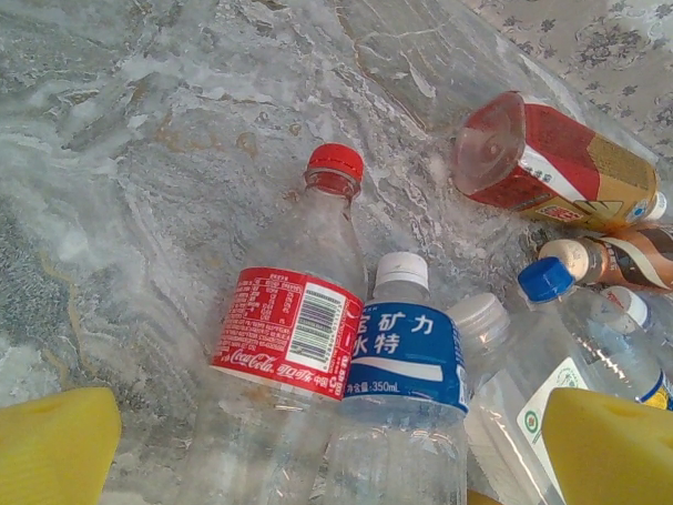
Would lining up on the blue-labelled bottle @ (x=398, y=442) mean heading right?
A: Yes B: No
Answer: A
Would a move to the left bring the gripper in line with the red-capped bottle @ (x=275, y=382)?
A: Yes B: No
Answer: A
What's the gripper-frame vertical offset between the gripper's line and the blue-labelled bottle @ (x=398, y=442)?
A: 83 millimetres down B: 83 millimetres up
Answer: A
How far from the camera would you say the blue-labelled bottle @ (x=398, y=442) is?
A: 323 millimetres B: 186 millimetres
Answer: B
